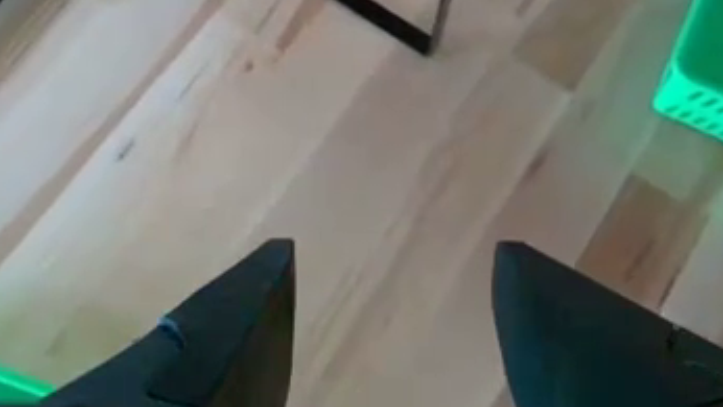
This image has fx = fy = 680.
The depth of pixel <575, 243> is 33.0 centimetres.
Relative to the camera, pixel <63, 291> sits at a depth of 31.6 centimetres.
The depth of pixel <558, 255> is 32.9 centimetres.
